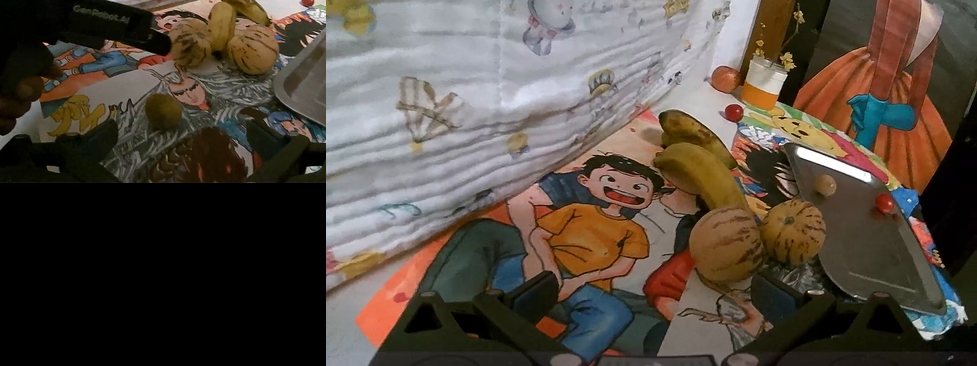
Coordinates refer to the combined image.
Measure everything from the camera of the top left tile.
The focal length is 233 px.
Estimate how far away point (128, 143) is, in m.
0.168
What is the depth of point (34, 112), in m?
0.197
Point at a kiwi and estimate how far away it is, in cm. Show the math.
Pixel: (163, 111)
Endpoints: (145, 111), (182, 111)
Size in the image = 182 - 145 = 37 px
Physical size ≈ 2.9 cm
Depth = focal length × physical size / size in the image = 233 × 2.9 / 37 = 18.3 cm
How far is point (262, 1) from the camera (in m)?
0.460
